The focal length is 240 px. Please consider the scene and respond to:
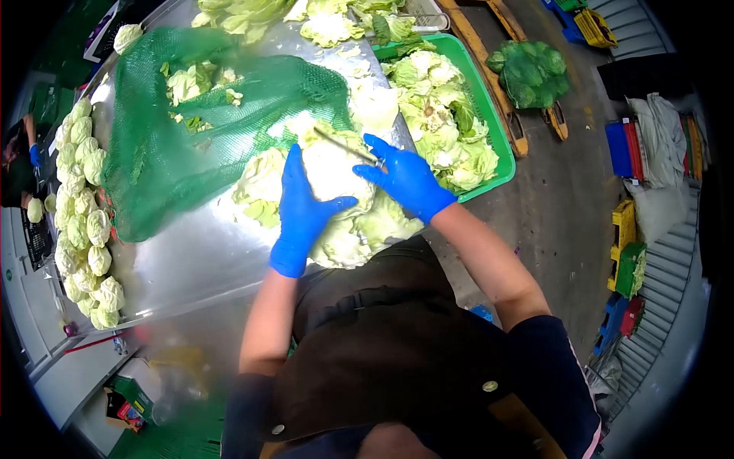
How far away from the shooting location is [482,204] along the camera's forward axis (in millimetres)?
1344

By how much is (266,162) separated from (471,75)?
2.534ft

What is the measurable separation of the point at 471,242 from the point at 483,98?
67.6 cm

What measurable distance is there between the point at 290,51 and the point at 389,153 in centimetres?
38.5

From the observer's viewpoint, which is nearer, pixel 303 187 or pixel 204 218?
pixel 303 187

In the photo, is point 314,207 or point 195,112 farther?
point 195,112

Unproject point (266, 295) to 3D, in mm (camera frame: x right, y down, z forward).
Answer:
(-128, 99, 301)

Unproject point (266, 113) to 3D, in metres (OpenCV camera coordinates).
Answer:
(-0.204, -0.245, 0.452)

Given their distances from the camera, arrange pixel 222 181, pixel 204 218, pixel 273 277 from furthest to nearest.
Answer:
1. pixel 204 218
2. pixel 222 181
3. pixel 273 277

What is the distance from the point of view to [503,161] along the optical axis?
710mm

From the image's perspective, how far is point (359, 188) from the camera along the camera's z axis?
0.370m

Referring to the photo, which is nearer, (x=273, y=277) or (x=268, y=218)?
(x=273, y=277)

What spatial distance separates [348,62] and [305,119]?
0.198 meters

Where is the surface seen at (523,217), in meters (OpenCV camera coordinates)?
(1.087, -0.047, 1.286)

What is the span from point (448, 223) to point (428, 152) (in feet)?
1.251

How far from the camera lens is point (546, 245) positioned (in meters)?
1.375

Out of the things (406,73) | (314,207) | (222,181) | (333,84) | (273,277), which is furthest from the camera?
(406,73)

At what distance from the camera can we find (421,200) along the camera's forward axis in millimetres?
329

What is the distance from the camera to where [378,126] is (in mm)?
467

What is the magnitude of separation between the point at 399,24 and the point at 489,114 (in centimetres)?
45.6

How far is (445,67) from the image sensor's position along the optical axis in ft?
2.058

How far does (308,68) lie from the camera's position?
37.3 centimetres

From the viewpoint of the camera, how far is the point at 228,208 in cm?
48.8
